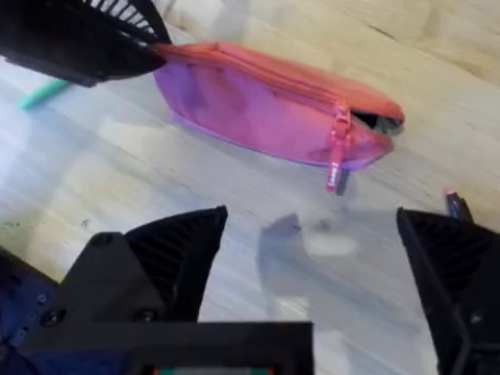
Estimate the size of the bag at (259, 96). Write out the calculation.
Actual span ≈ 19.8 cm
Edges: (156, 50), (382, 153)
Span in the image = √((382 - 156)² + (153 - 50)²) = 248 px
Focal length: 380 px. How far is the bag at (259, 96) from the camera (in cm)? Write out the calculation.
Depth = focal length · actual span / span in the image = 380 · 19.8 / 248 = 30.3 cm
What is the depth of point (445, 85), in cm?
36.8
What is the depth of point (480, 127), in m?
0.363
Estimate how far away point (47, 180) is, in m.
0.395
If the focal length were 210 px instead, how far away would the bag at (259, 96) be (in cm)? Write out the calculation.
Depth = focal length · actual span / span in the image = 210 · 19.8 / 248 = 16.8 cm
